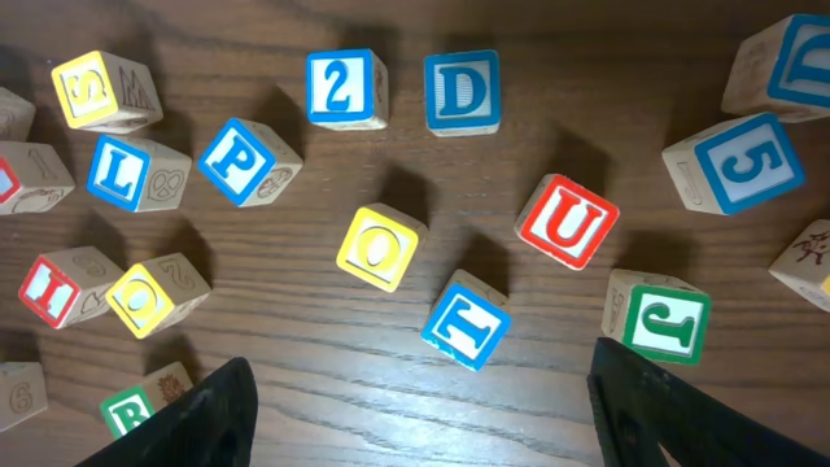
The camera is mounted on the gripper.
**Question:** To grasp the red-framed cube seen at [566, 219], what opening width is needed?
**Answer:** roughly 32 mm

**Question:** Say how far the yellow-faced cube seen at [384, 234] is from the red-framed cube seen at [566, 219].
**Answer:** Approximately 75 mm.

